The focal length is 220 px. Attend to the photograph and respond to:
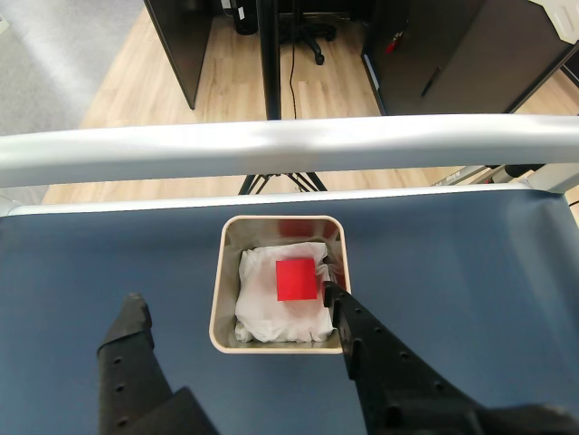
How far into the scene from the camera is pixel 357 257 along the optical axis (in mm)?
237

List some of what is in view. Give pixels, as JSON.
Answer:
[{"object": "pale rail", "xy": [289, 146]}, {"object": "box", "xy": [219, 309]}]
